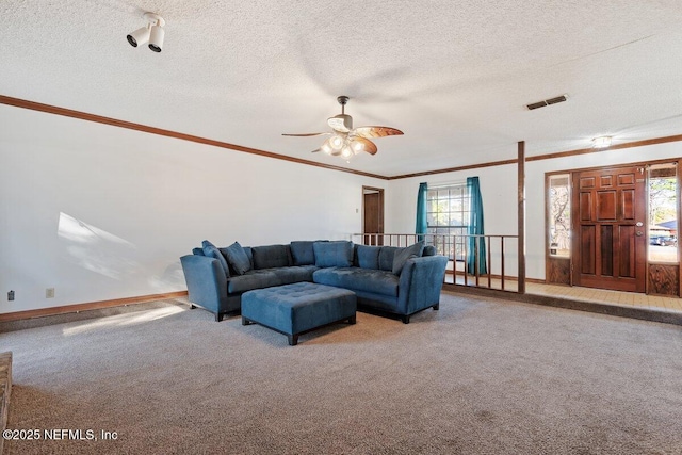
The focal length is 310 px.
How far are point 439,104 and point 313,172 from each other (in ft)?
11.3

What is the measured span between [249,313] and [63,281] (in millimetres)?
2291

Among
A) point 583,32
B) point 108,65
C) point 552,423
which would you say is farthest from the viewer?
point 108,65

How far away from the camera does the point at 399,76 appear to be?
277 cm

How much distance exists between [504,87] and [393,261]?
2.40 meters

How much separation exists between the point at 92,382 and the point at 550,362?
3.43 m

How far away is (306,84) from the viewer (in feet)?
9.66

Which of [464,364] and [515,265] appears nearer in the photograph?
[464,364]

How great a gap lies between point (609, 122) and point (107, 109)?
6.19 meters

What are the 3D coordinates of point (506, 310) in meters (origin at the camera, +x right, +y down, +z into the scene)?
(2.18, 1.09, 4.06)

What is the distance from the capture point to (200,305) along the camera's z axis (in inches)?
155

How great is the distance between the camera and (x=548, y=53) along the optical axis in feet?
7.91

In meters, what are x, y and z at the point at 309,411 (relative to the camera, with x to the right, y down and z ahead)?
(-0.18, 1.08, 1.81)

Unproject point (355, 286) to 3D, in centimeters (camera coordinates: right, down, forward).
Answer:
(19, 77, 405)

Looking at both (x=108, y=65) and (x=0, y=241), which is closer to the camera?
(x=108, y=65)

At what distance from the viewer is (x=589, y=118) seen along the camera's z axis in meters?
3.86

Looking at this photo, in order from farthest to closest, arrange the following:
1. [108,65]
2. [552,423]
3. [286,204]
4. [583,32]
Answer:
[286,204], [108,65], [583,32], [552,423]

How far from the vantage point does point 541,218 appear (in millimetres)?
5691

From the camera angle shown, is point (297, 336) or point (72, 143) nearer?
point (297, 336)

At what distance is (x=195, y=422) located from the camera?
1.71 m

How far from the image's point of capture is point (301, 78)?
2816 mm

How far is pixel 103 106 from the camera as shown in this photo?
3518 mm

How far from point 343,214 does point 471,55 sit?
4841 mm
